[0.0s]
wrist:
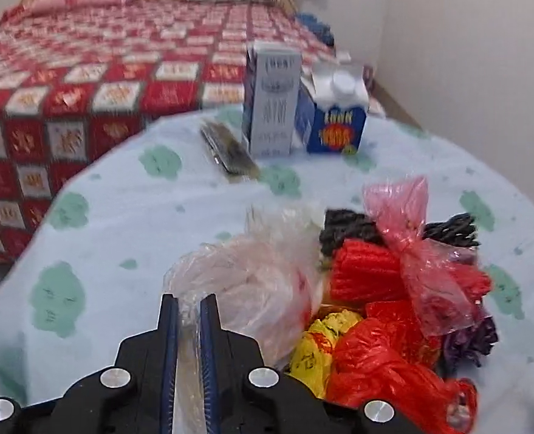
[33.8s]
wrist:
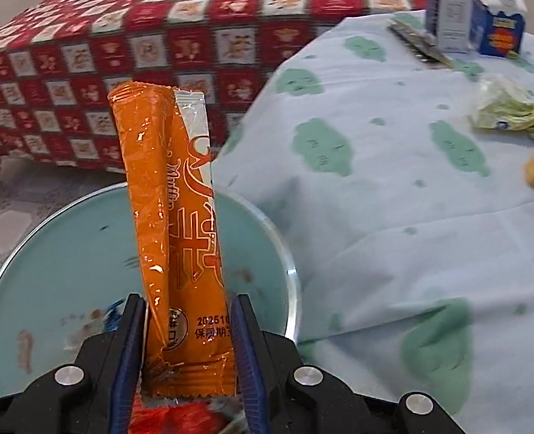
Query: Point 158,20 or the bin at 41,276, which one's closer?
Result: The bin at 41,276.
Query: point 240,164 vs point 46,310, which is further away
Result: Point 240,164.
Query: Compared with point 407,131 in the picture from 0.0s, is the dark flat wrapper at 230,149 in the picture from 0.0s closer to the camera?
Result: Yes.
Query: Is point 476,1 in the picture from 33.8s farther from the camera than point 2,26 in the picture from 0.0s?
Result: No.
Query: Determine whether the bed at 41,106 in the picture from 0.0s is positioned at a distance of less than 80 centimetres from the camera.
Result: Yes.
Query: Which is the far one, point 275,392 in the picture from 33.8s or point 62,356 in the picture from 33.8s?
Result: Point 62,356 in the picture from 33.8s.
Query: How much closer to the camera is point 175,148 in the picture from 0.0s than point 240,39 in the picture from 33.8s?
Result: 23.6 centimetres.
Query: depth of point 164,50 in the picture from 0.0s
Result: 82.9 centimetres.
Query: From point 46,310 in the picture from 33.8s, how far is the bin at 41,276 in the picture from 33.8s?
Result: 3.3 centimetres.
